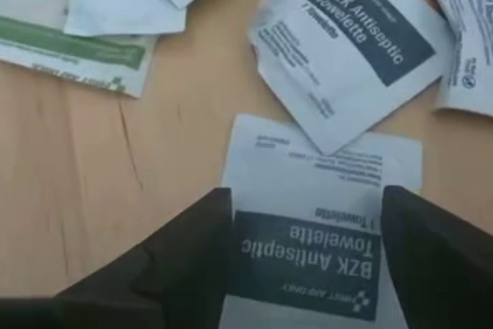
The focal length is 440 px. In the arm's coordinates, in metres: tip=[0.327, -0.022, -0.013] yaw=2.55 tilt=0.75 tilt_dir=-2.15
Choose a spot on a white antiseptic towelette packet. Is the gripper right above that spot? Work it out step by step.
White antiseptic towelette packet: pixel (322, 240)
Spot straight below the gripper: (310, 206)
Offset right in the picture: about 0.003 m
Offset up in the picture: about -0.009 m
Picture right, in the arm's axes = (cos(yaw), sin(yaw)) = (cos(2.55), sin(2.55)) = (-0.830, 0.558)
Picture up, in the arm's axes = (-sin(yaw), cos(yaw)) = (-0.558, -0.830)
Move = offset right * picture right + offset up * picture up = 0.003 * (-0.830, 0.558) + (-0.009) * (-0.558, -0.830) = (0.003, 0.009) m
Target = tip + move = (0.327, -0.022) + (0.003, 0.009) = (0.330, -0.013) m
Distance to move = sqrt(0.003^2 + 0.009^2) = 0.009 m
Lined up (within 0.02 m)? 0.009 < 0.02, so yes
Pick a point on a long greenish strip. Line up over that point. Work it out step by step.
Long greenish strip: pixel (7, 21)
Spot straight below the gripper: (310, 206)
Offset right in the picture: about -0.087 m
Offset up in the picture: about 0.055 m
Picture right, in the arm's axes = (cos(yaw), sin(yaw)) = (cos(2.55), sin(2.55)) = (-0.830, 0.558)
Picture up, in the arm's axes = (-sin(yaw), cos(yaw)) = (-0.558, -0.830)
Move = offset right * picture right + offset up * picture up = -0.087 * (-0.830, 0.558) + 0.055 * (-0.558, -0.830) = (0.042, -0.094) m
Target = tip + move = (0.327, -0.022) + (0.042, -0.094) = (0.369, -0.116) m
Distance to move = sqrt(0.042^2 + (-0.094)^2) = 0.103 m
Lined up before moving (within 0.02 m)? 0.103 >= 0.02, so no
